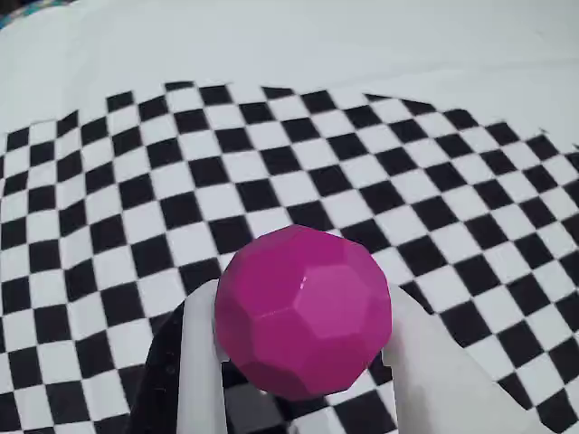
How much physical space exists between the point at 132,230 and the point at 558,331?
211mm

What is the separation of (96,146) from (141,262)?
0.092 m

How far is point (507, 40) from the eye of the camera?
36.9 cm

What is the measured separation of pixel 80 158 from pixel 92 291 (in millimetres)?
93

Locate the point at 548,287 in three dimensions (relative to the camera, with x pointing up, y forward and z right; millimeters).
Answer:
(-37, 221, 111)

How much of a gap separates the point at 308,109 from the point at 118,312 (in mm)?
162

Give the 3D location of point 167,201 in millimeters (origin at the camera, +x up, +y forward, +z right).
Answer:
(6, 236, -78)

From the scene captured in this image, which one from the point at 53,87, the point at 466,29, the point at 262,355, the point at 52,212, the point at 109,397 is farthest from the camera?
the point at 466,29

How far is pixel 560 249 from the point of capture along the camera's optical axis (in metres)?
0.237

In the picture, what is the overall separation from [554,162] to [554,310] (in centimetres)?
10.8

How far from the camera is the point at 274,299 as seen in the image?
0.089 m

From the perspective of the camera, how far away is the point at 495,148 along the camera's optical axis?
28.1cm

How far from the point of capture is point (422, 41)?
13.82 inches

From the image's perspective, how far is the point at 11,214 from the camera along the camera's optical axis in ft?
0.740

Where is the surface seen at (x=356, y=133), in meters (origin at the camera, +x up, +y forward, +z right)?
(0.045, 0.281, 0.018)

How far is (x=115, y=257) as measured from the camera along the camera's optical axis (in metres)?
0.215

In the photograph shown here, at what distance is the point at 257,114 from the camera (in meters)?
0.284

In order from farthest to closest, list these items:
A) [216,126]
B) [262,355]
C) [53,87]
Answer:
1. [53,87]
2. [216,126]
3. [262,355]

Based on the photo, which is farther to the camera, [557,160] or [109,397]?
[557,160]

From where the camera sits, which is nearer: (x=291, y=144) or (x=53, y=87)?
(x=291, y=144)

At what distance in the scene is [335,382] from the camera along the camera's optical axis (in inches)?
3.57

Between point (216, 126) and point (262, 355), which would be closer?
point (262, 355)
